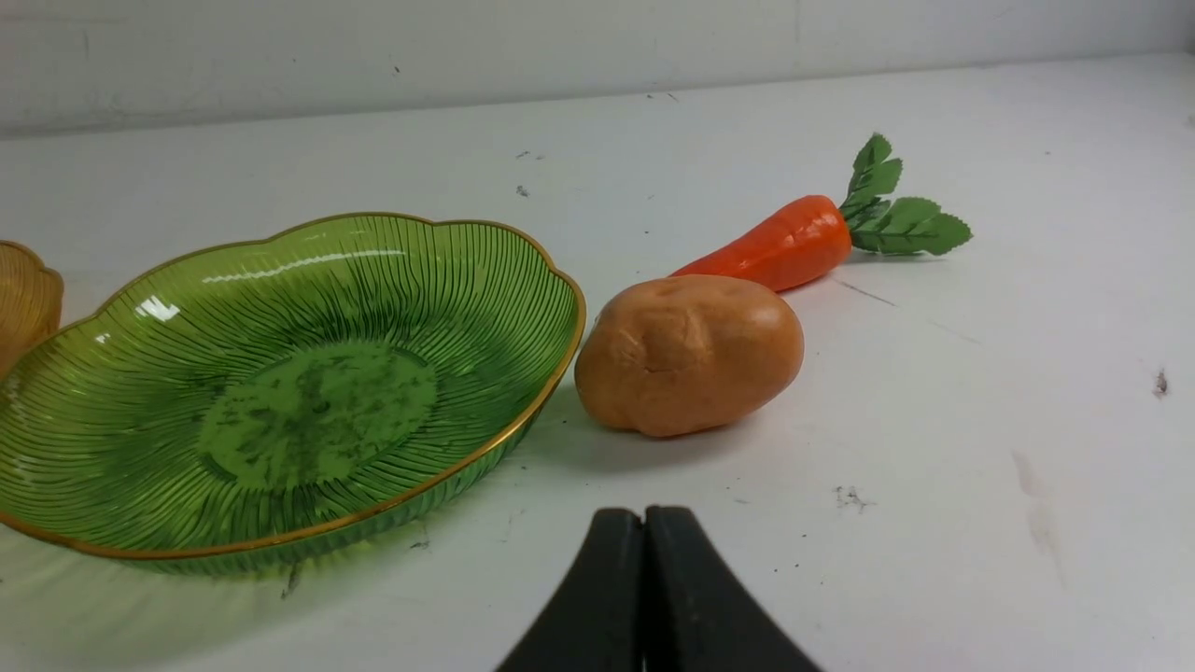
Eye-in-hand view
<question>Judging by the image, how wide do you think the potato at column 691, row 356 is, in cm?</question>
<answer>6.3 cm</answer>
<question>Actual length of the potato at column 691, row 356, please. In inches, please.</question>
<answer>3.6 in</answer>
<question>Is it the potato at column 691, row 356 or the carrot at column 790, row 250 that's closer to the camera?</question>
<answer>The potato</answer>
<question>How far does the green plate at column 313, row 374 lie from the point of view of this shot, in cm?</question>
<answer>41.5 cm</answer>
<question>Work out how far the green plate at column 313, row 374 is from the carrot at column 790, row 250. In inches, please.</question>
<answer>9.7 in</answer>
